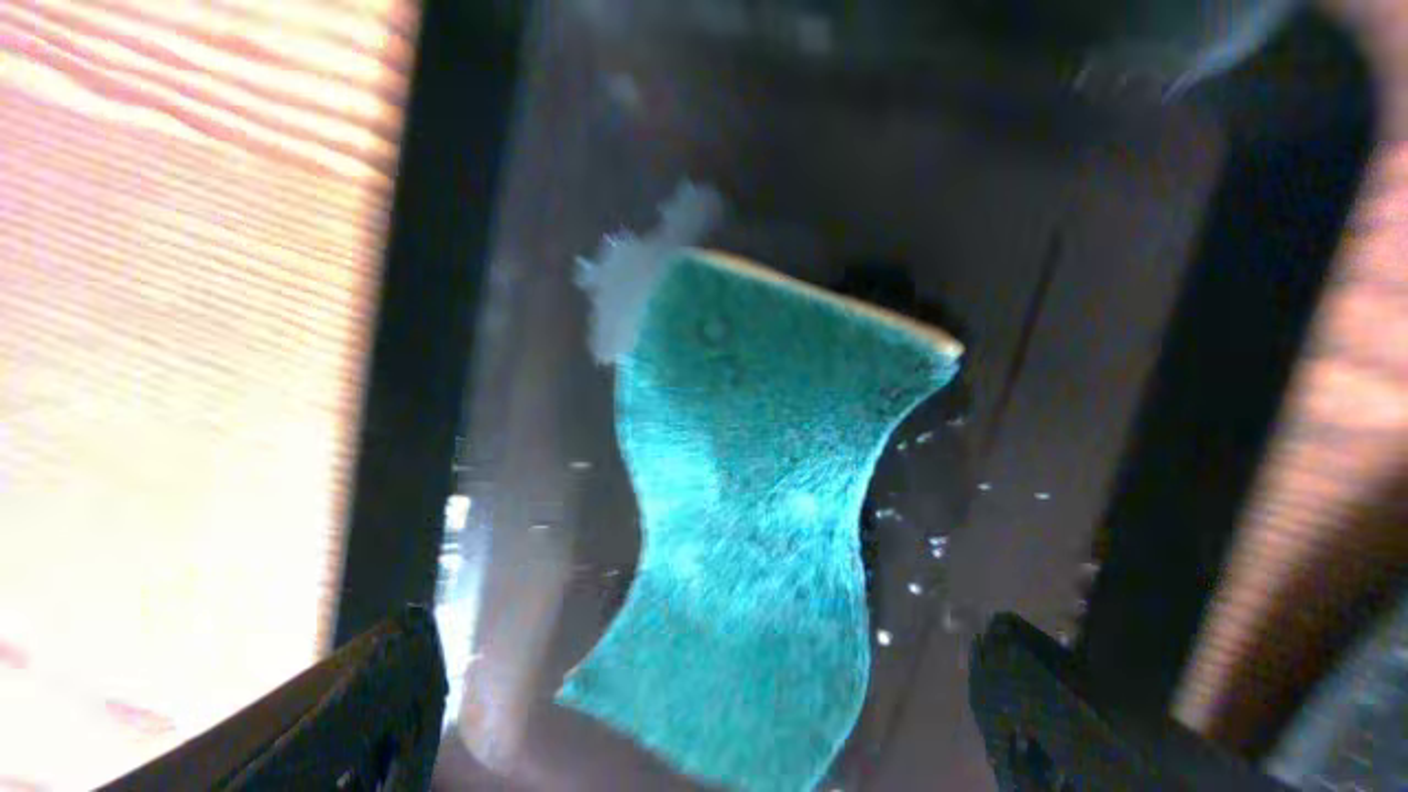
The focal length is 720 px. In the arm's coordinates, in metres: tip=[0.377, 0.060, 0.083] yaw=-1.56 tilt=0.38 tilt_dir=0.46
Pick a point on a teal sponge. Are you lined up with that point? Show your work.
Teal sponge: pixel (749, 507)
Going straight down, the gripper lands at: (754, 518)
Offset right in the image ≈ -0.001 m
Offset up in the image ≈ 0.003 m
Image right, in the arm's axes = (cos(yaw), sin(yaw)) = (cos(-1.56), sin(-1.56)) = (0.011, -1.000)
Image up, in the arm's axes = (-sin(yaw), cos(yaw)) = (1.000, 0.011)
Move = offset right × image right + offset up × image up = -0.001 × (0.011, -1.000) + 0.003 × (1.000, 0.011) = (0.003, 0.001) m
New position = tip + move = (0.377, 0.060) + (0.003, 0.001) = (0.380, 0.061) m
Length of the move = √(0.003² + 0.001²) = 0.003 m
Lined up (within 0.02 m)? 0.003 < 0.02, so yes
